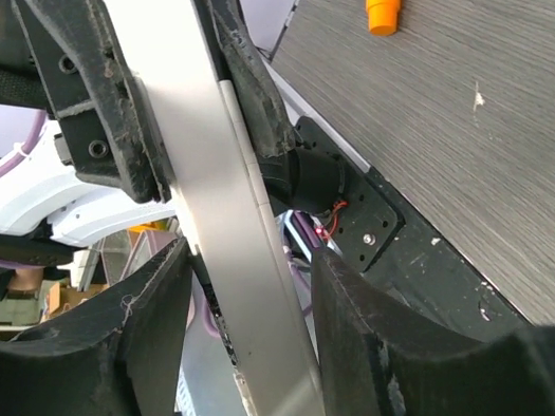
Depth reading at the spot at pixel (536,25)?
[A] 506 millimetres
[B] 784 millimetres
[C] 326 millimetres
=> C
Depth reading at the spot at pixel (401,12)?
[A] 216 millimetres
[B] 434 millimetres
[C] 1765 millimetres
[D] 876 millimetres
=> B
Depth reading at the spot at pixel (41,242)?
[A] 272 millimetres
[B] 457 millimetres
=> B
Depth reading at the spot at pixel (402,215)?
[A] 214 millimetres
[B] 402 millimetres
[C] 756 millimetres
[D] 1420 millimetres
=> B
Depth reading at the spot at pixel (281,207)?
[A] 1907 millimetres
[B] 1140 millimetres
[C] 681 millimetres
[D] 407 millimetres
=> D
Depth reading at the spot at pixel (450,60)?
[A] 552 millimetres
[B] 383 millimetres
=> B
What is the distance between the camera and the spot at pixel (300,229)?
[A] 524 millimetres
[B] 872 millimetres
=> A
